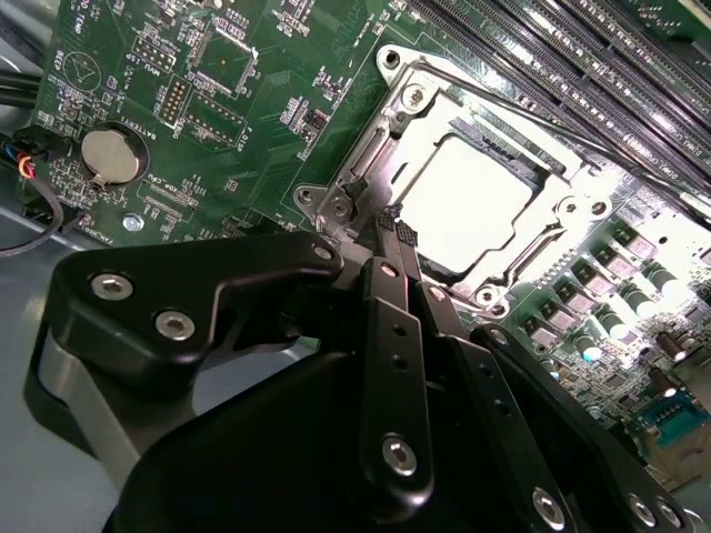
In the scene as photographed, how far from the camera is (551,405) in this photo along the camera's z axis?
9.9cm

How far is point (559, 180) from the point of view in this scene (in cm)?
15.2

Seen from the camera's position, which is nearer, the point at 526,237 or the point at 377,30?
the point at 377,30

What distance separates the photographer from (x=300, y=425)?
7.1 centimetres

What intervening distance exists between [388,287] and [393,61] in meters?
0.077

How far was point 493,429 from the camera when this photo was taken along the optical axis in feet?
0.254

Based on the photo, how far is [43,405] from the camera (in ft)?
0.259

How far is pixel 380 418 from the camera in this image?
6.9cm

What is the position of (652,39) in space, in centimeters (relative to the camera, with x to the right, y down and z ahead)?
(9.1, -6.8, 13.2)

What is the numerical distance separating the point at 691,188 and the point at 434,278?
9.9cm

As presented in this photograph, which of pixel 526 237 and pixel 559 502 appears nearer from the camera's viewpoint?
pixel 559 502

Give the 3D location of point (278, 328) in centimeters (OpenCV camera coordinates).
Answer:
(-1.9, 1.6, 10.9)

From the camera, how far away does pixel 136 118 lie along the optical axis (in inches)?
5.99

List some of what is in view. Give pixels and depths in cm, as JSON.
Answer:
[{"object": "small metal lever hook", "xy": [330, 222], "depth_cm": 16.5}, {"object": "coin battery", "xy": [111, 156], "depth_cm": 15.3}, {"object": "cpu cover", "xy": [428, 104], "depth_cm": 14.1}]

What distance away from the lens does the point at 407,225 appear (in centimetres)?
15.8

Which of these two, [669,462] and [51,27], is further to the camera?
[669,462]
